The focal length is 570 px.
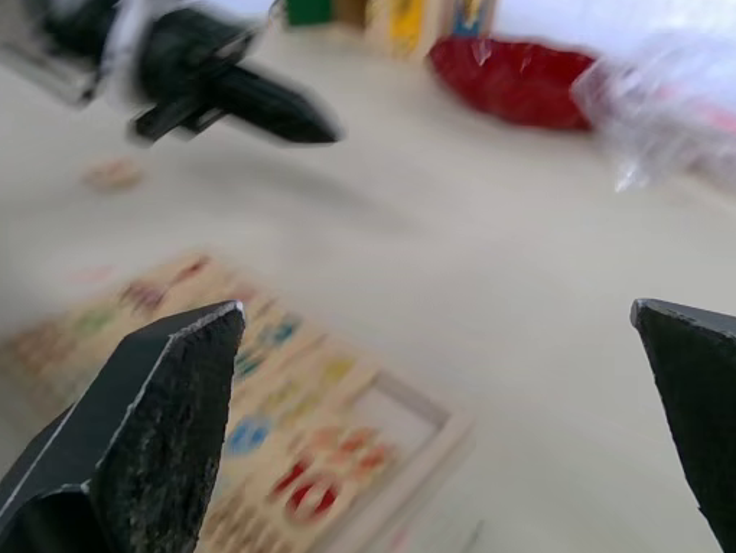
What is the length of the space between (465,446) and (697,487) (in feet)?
0.553

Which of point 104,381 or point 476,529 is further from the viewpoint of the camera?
point 476,529

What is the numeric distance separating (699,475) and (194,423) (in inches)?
2.94

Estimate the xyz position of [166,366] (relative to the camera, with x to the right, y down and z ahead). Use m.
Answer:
(-0.026, 0.012, 0.073)

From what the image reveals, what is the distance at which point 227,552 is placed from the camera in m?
0.197

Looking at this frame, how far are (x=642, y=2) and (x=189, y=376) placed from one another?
816 millimetres

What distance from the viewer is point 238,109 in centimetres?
31.4

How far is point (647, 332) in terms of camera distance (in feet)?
0.306

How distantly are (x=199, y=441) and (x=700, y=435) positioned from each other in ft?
0.242

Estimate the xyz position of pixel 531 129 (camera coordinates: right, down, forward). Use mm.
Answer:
(160, -143, 541)

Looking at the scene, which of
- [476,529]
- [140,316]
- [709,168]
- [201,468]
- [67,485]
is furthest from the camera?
[709,168]

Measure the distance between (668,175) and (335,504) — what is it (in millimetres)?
404

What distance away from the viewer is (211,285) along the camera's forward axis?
318mm

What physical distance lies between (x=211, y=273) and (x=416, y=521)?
0.184 m

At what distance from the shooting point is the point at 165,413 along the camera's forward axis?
7.1cm

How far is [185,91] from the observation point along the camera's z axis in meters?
0.302

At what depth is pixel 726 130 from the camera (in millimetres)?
431

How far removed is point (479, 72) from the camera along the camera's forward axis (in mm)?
636

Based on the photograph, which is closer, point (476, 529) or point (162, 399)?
point (162, 399)

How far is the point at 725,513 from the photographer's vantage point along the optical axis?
75mm

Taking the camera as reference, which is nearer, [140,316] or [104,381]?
[104,381]

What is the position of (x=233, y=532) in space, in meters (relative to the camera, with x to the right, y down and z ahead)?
(-0.049, 0.093, 0.202)

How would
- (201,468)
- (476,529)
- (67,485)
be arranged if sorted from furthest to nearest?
(476,529) → (201,468) → (67,485)
